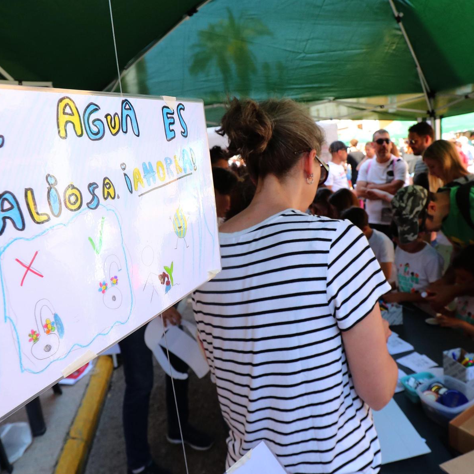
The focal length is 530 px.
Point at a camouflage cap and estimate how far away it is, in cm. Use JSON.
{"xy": [409, 212], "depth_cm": 219.9}
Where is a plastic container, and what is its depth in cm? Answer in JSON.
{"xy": [440, 408], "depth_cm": 144.5}
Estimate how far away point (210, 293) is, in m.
1.09
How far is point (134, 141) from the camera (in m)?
0.89
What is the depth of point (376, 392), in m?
1.00
